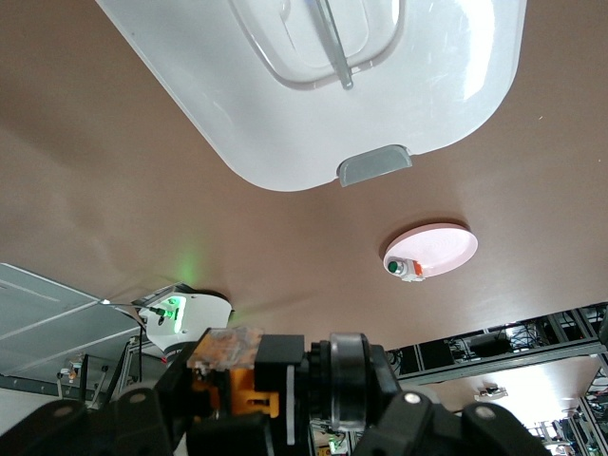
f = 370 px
Query: how much deeper in the frame is the spot at pixel 503,392 than the pink plate near 431,250
Report lengths in centimetres. Tell me briefly.
Result: Roughly 128.1 cm farther from the camera.
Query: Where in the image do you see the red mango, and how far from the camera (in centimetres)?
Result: I can't tell, because I don't see any red mango.
